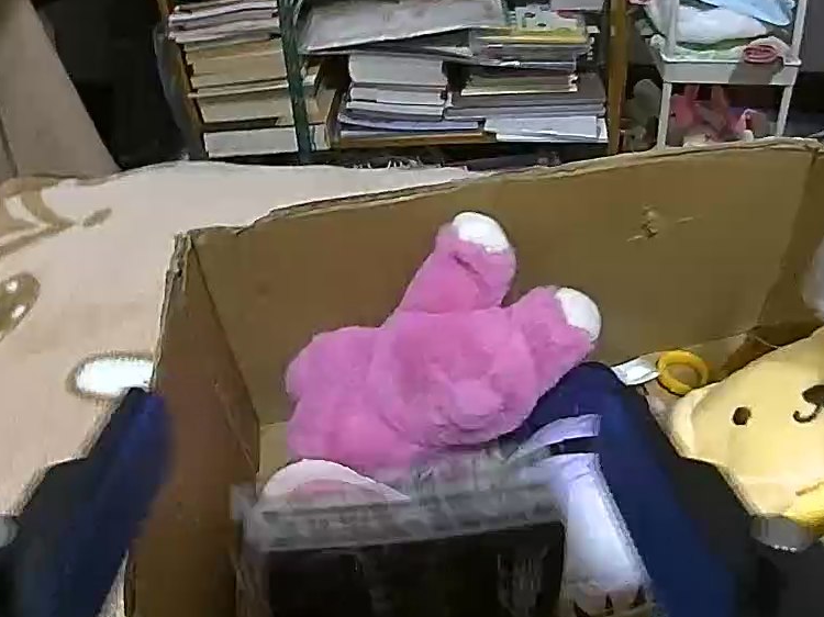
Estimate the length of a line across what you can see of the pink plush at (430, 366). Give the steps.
Real size ≈ 5.3 cm
Opposite edges: (387, 316), (494, 441)
Size in pixels = √((494 - 387)² + (441 - 316)²) = 165 px
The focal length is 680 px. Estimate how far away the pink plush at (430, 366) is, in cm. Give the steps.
Depth = focal length × real size / size in pixels = 680 × 5.3 / 165 = 21.8 cm
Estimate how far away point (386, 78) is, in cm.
103.3
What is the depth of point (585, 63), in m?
1.005
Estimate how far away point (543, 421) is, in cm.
22.2
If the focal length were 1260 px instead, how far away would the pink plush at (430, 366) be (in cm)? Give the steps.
Depth = focal length × real size / size in pixels = 1260 × 5.3 / 165 = 40.5 cm
